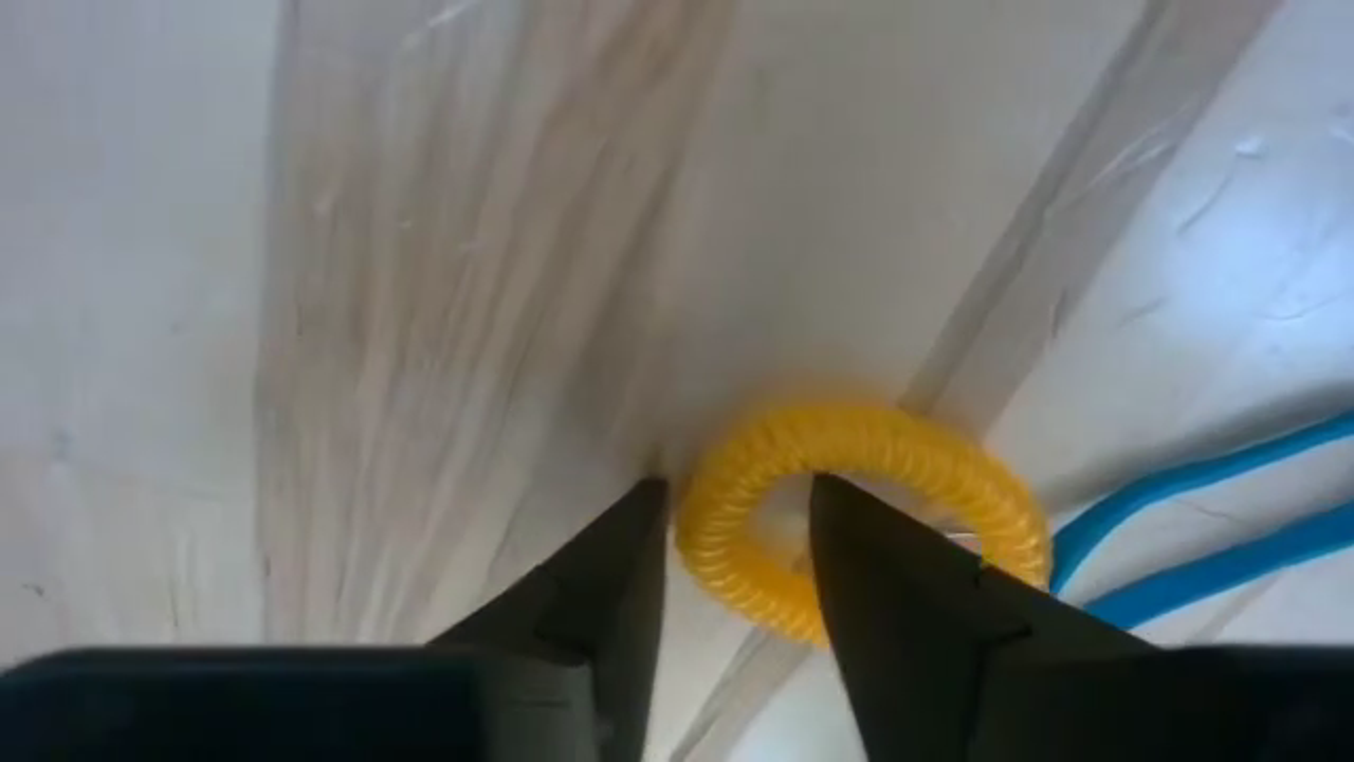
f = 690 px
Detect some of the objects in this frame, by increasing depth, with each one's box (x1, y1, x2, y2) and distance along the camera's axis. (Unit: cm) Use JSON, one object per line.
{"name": "yellow ring", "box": [677, 402, 1051, 646], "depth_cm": 9.5}
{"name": "blue cord", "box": [1049, 411, 1354, 629], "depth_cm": 11.4}

